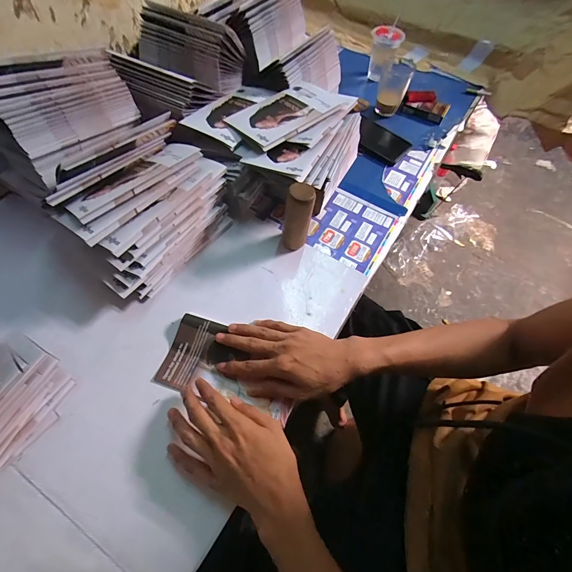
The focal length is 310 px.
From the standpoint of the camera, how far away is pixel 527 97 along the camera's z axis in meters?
0.700

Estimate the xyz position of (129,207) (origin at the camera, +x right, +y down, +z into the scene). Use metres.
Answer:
(-0.196, -0.098, 0.386)

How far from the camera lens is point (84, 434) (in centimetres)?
36.3

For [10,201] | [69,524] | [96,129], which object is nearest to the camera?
[69,524]

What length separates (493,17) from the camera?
0.753 metres

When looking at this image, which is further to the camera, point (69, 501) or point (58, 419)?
point (58, 419)

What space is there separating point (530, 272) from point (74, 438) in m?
1.755

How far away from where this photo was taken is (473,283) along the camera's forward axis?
1.406m

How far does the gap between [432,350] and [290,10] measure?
67.8 centimetres

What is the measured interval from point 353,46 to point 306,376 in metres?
0.871

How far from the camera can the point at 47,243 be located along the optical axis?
48.4cm

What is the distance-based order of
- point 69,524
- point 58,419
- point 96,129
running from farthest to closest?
1. point 96,129
2. point 58,419
3. point 69,524

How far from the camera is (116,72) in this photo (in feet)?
1.563

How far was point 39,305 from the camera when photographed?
17.14 inches

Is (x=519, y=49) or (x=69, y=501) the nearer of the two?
(x=69, y=501)

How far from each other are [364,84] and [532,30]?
37.3cm

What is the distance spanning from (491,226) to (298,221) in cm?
152.4

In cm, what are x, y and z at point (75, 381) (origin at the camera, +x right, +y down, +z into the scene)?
(-26.3, 11.9, 38.6)

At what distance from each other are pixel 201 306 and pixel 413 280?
1.178 metres

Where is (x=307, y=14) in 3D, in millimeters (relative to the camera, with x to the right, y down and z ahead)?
(60, -753, 858)

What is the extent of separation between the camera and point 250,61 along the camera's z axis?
58.2 cm

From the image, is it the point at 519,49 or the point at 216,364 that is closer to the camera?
the point at 216,364

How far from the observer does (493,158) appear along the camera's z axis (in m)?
1.792
